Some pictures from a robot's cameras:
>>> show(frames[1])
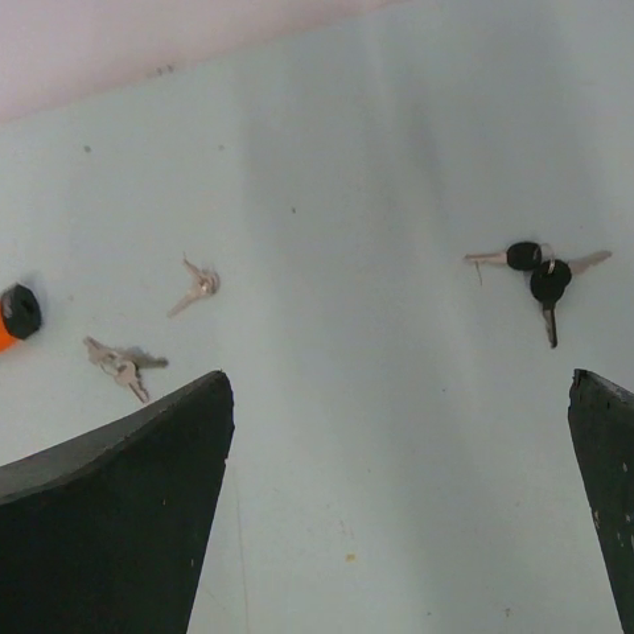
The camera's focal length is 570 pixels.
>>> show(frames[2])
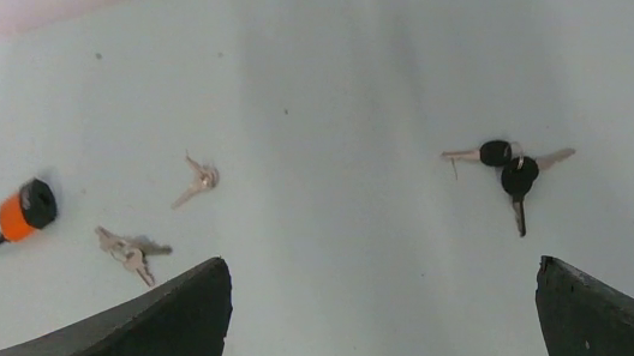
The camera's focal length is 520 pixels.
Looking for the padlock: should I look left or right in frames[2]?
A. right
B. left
B
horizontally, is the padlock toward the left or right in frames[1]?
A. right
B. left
B
